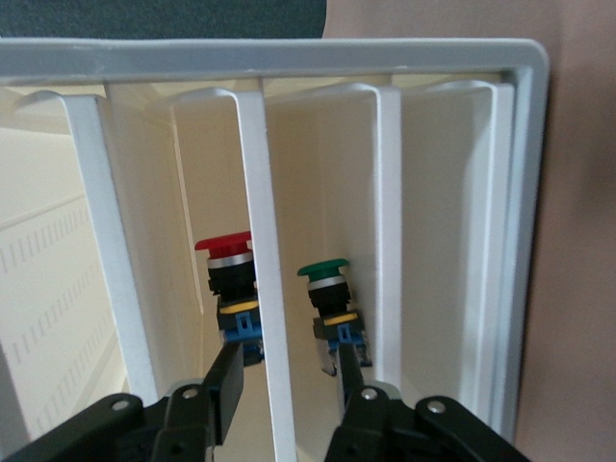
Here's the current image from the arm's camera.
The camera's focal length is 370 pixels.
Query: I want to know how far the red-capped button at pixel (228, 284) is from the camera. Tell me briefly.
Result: Around 0.236 m.
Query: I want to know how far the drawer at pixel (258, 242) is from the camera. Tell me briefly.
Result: Around 0.172 m.
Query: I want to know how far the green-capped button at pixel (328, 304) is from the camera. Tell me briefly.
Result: Around 0.263 m.
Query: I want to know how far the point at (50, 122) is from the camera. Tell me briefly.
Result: Around 0.206 m.
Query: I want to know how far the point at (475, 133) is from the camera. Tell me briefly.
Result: Around 0.211 m.
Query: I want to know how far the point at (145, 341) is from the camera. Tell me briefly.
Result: Around 0.171 m.
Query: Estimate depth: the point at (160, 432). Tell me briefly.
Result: It's about 0.092 m away.
